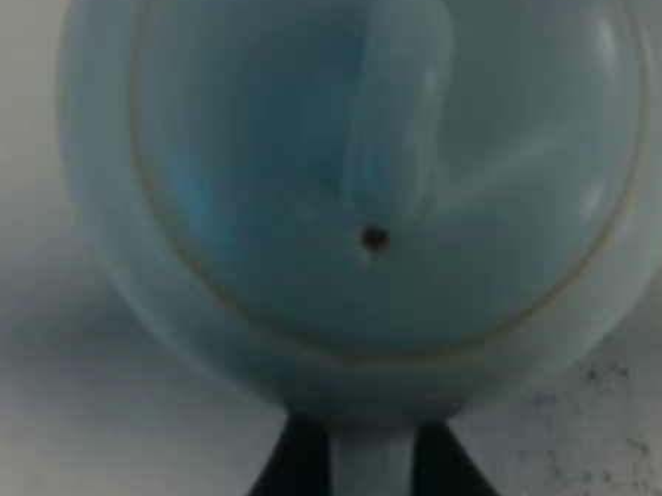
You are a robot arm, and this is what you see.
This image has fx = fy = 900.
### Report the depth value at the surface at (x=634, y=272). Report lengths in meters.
Around 0.163 meters.

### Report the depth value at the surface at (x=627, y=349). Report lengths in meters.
Around 0.168 meters.

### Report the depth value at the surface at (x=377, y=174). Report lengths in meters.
Around 0.142 meters.

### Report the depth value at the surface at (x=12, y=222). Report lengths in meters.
Around 0.173 meters.

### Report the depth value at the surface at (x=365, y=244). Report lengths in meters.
Around 0.146 meters.

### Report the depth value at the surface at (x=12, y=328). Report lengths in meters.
Around 0.175 meters.

